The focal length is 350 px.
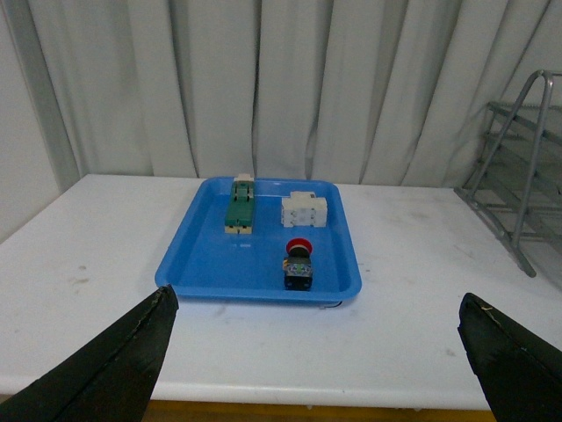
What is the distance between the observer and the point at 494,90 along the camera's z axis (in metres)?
0.632

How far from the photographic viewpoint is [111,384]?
69 mm

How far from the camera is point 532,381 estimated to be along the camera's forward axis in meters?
0.074

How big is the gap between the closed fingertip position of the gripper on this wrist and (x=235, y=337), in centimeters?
33.2

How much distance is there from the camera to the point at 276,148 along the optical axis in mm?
702

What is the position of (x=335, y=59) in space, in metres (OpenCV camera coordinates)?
(0.093, -0.266, 0.592)

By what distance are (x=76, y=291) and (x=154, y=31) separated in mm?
425

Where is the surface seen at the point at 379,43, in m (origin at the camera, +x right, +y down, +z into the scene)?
(0.168, -0.292, 0.590)

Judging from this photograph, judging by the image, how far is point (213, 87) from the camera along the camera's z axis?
2.067 ft

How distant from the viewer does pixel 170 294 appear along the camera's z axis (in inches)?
3.83

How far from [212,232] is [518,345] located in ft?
1.739

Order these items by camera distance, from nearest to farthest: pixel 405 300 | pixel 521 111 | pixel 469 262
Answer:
1. pixel 405 300
2. pixel 469 262
3. pixel 521 111

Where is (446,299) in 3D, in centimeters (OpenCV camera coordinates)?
(22.3, 11.2, 46.8)

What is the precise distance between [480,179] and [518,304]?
286mm

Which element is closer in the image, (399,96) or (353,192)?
(399,96)

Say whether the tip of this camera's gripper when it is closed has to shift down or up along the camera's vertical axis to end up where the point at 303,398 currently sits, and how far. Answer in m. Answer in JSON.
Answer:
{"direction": "down", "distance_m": 0.162}

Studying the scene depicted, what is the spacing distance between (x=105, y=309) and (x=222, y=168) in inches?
15.15

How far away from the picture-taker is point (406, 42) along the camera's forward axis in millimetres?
588

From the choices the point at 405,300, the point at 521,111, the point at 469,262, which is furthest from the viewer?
the point at 521,111

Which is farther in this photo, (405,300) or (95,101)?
(95,101)

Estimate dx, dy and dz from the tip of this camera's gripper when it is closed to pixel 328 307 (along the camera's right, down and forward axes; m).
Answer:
(0.053, 0.096, 0.350)

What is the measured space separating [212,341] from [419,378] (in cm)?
22.8

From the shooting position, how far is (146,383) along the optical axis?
85mm

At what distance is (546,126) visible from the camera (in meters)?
0.538

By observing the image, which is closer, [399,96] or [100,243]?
[100,243]

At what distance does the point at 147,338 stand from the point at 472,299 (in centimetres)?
8.5

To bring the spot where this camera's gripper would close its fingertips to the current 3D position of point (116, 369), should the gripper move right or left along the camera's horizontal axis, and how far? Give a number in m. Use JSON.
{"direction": "left", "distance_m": 0.042}
